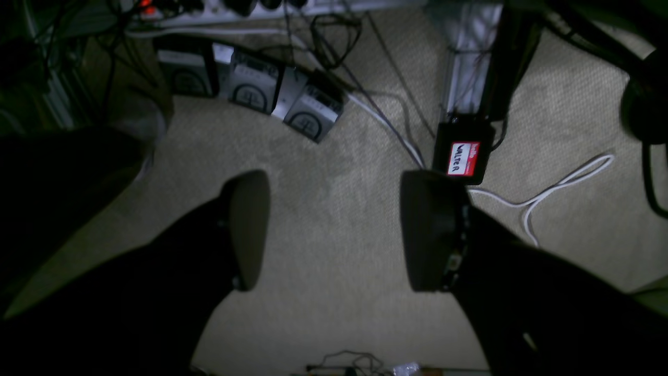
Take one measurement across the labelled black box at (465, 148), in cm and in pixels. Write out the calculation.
Actual span: about 9.2 cm
Opposite edges: (435, 142), (489, 154)
Span in pixels = sqrt((489 - 435)^2 + (154 - 142)^2) = 55 px
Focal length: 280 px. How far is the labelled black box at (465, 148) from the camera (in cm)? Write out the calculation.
Distance = focal length * actual span / span in pixels = 280 * 9.2 / 55 = 46.8 cm
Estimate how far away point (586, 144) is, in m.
0.524
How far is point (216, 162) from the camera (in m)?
0.632
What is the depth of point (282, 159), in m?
0.599
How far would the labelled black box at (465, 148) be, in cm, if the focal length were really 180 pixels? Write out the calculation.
Distance = focal length * actual span / span in pixels = 180 * 9.2 / 55 = 30.1 cm
